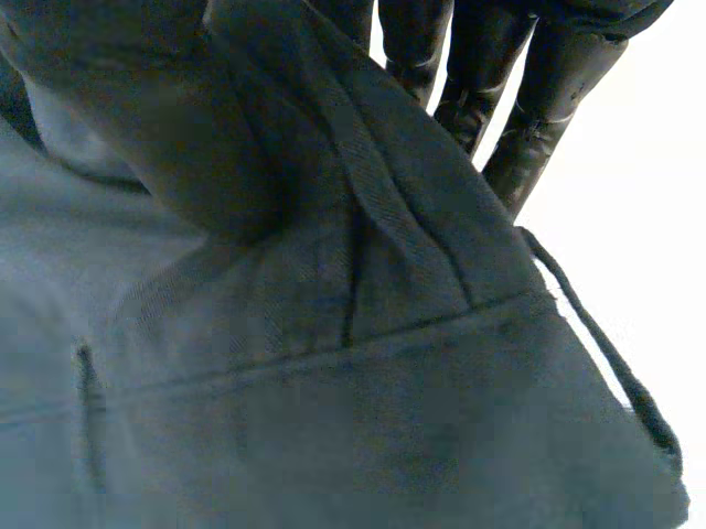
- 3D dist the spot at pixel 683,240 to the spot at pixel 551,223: 16 cm
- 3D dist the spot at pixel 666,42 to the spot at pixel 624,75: 5 cm
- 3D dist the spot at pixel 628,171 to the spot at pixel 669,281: 16 cm
